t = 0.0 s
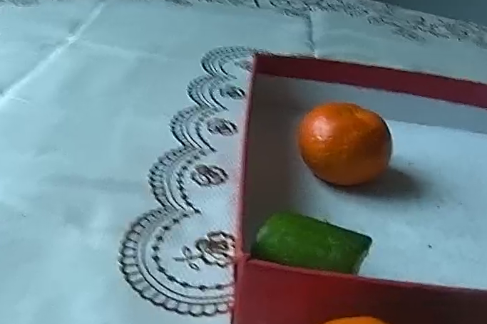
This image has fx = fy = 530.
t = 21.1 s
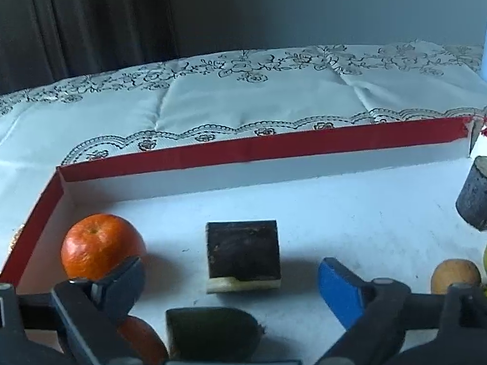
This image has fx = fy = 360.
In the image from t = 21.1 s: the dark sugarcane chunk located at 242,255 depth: 153 millimeters
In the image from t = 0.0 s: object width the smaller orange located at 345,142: 45 millimeters
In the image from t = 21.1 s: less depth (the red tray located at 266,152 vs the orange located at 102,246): the orange
